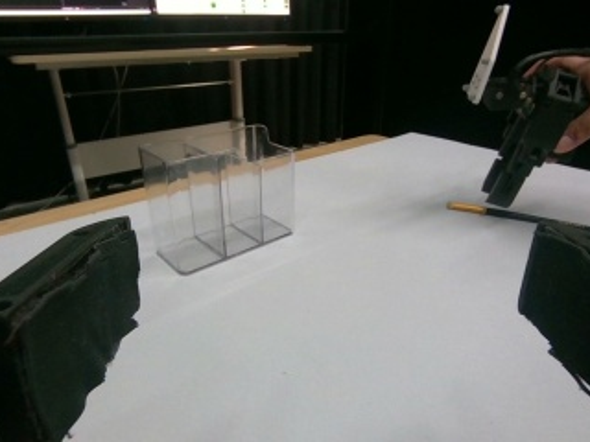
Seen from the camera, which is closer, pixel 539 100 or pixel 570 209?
pixel 539 100

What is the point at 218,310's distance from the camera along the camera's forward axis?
0.984ft

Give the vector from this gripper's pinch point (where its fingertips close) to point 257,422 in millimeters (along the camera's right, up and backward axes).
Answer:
(-29, -101, -102)

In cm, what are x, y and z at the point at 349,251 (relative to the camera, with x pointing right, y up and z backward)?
(5.1, -2.9, -38.0)

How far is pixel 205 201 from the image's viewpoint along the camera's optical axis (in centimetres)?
33.0

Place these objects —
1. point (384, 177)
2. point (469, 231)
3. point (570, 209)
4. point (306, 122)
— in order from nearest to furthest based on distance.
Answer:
1. point (469, 231)
2. point (570, 209)
3. point (384, 177)
4. point (306, 122)

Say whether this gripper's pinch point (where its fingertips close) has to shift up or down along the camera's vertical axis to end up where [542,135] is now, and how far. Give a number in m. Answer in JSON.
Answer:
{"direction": "up", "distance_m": 0.087}

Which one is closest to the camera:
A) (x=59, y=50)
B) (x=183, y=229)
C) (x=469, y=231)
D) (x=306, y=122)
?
(x=183, y=229)

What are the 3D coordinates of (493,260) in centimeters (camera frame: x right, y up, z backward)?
(18.2, -3.6, -36.8)

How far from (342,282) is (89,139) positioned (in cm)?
194.6

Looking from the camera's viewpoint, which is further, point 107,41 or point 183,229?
point 107,41

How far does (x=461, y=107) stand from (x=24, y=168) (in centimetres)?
199.7

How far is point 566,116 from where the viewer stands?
1.170 feet

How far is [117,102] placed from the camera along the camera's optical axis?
189.4 centimetres

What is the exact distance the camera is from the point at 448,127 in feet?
4.662

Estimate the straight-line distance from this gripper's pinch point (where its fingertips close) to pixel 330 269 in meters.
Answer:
0.242

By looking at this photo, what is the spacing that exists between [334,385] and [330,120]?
280.5cm

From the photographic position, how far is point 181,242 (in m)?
0.330

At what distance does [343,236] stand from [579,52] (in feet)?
0.926

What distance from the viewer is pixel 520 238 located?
1.329 feet

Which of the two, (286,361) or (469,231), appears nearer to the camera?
(286,361)

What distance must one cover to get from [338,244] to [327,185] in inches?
6.40

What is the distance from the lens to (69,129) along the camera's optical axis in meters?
1.539

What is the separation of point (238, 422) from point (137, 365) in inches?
3.10

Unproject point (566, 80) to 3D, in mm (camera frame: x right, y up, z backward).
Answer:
(245, 127, -360)

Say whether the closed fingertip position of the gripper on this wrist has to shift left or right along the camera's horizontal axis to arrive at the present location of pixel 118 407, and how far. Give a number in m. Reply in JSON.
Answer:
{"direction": "left", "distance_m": 0.107}

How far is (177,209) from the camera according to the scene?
31.8 cm
